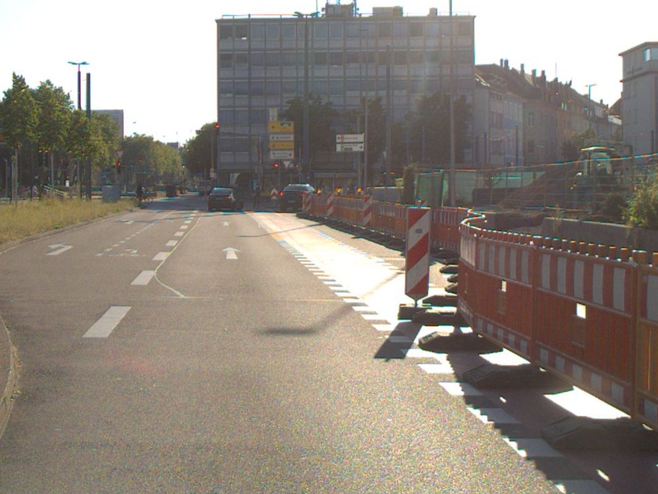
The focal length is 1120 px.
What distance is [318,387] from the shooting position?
8775mm

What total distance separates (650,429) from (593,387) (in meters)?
1.02

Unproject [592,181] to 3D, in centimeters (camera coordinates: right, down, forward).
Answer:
(1110, -265, 4827)

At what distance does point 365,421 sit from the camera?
7.55m

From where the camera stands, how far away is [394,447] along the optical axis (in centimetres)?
682

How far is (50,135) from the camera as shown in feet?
174

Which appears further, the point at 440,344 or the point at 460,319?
the point at 460,319

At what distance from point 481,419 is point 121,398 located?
256 centimetres

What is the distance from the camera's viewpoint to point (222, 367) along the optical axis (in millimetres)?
9609

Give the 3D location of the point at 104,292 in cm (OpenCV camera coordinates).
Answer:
(-322, 63, 1597)

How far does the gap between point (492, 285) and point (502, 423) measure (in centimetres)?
331

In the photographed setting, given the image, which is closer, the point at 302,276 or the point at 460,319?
the point at 460,319

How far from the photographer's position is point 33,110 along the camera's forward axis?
4440 cm

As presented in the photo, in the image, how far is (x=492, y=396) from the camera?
8.54m

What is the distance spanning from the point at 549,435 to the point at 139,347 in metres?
4.79

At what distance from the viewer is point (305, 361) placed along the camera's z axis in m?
10.0

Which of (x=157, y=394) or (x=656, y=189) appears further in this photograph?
(x=656, y=189)

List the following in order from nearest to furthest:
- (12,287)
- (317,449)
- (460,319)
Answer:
1. (317,449)
2. (460,319)
3. (12,287)

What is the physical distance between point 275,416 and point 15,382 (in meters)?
2.16

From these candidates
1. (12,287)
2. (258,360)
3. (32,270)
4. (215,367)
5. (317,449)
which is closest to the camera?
(317,449)

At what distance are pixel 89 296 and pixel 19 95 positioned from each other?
101 feet

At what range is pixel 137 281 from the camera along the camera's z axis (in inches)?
707

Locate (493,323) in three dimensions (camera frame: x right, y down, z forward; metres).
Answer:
(1.54, 0.67, 10.71)
